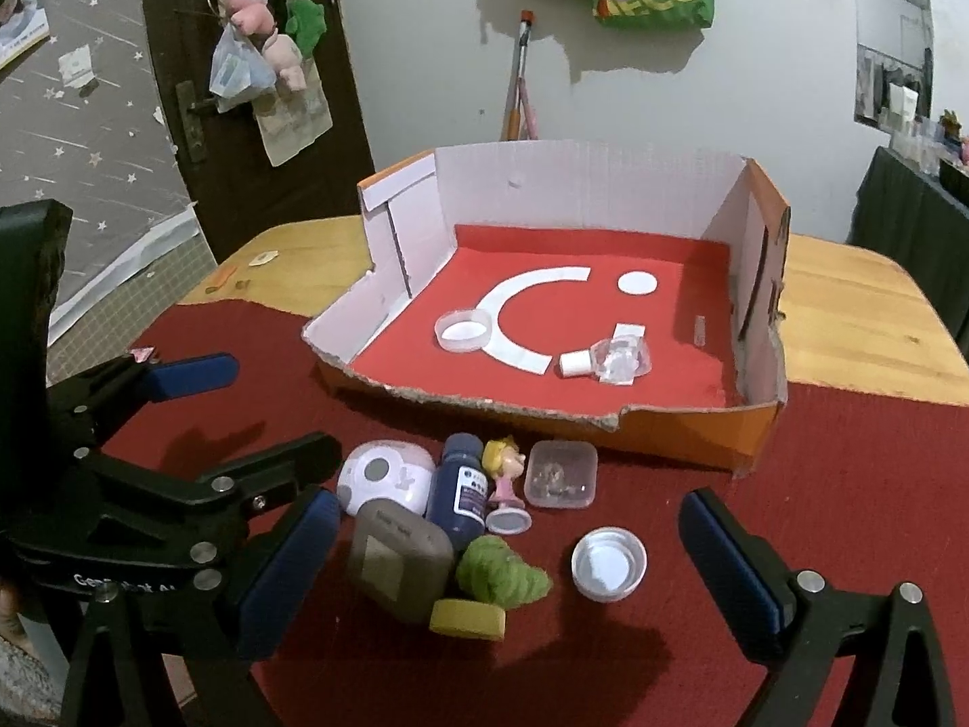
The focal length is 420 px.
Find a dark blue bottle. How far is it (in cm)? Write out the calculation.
Location: (460, 484)
Endpoints: (430, 490), (488, 496)
Apparent span = sqrt((488 - 430)**2 + (496 - 490)**2) = 58 px
Actual span ~ 2.6 cm
Distance = focal length * actual span / apparent span = 420 * 2.6 / 58 = 18.8 cm
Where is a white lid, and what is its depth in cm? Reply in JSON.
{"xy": [608, 562], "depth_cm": 16.2}
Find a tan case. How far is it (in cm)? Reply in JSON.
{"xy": [397, 558], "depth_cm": 15.1}
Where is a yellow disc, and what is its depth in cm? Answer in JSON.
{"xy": [468, 618], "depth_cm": 13.5}
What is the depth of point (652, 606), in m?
0.150
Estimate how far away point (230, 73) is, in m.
0.760
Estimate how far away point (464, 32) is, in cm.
106.6
